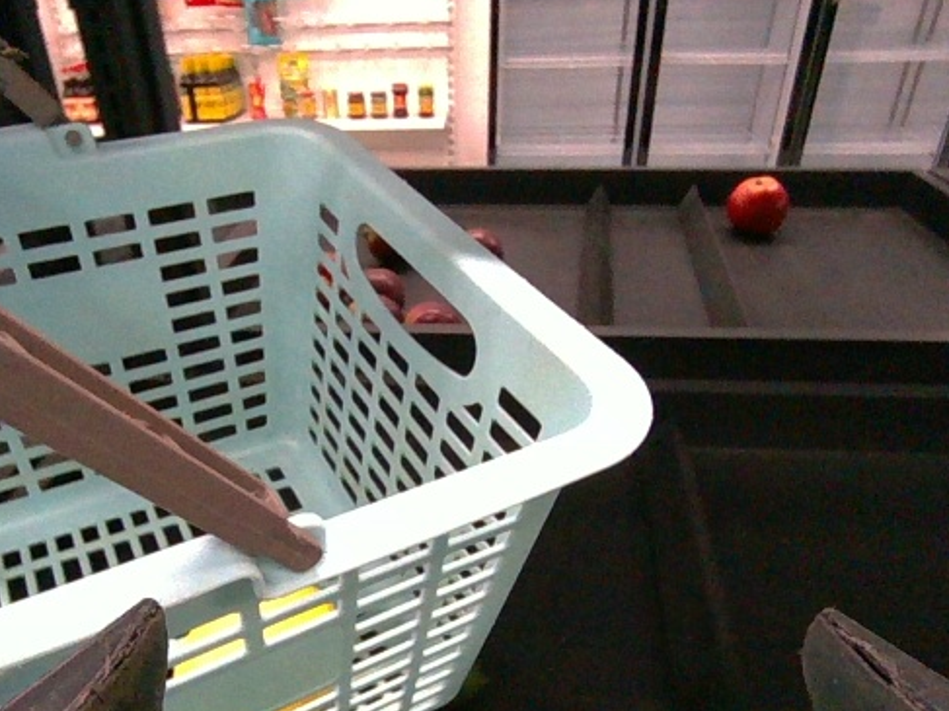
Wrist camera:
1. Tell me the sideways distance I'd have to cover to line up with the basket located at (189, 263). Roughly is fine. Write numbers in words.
Left by thirteen centimetres
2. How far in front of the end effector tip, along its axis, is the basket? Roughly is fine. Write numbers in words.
Thirty-four centimetres
